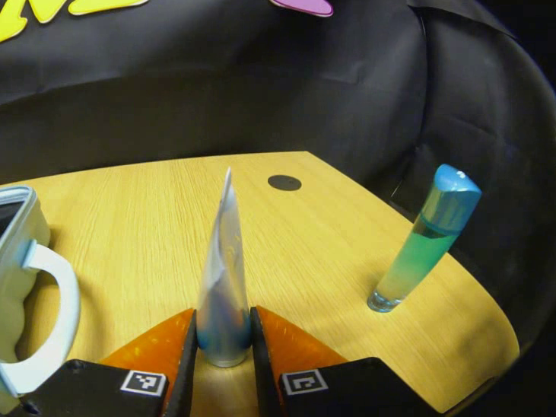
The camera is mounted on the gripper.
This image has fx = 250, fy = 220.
d_depth(the spot at (67, 275), the spot at (287, 374)) = 5.3 centimeters
depth order the spot at (81, 77) vs the spot at (171, 384) - farther = the spot at (81, 77)
depth reading for the spot at (393, 275) = 17.2 centimeters
the spot at (342, 111) distance to camera = 47.1 centimeters
lens-to-spot at (414, 272) distance = 15.6 centimeters
3D distance between the spot at (67, 275) and the spot at (393, 275) = 25.3 centimeters
